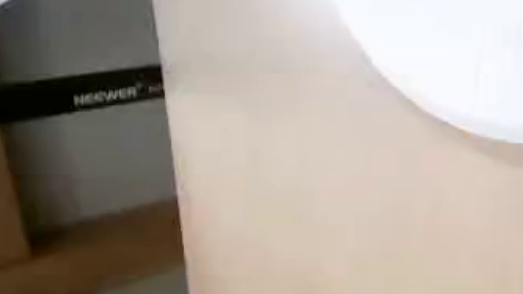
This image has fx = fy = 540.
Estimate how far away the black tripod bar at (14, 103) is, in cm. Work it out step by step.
Real span ~ 2.6 cm
Opposite edges: (11, 84), (17, 121)
Span in the image = sqrt((17 - 11)**2 + (121 - 84)**2) = 37 px
Depth = focal length * real span / span in the image = 540 * 2.6 / 37 = 37.9 cm
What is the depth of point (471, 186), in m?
0.155
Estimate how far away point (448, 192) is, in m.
0.163
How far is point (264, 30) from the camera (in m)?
0.235
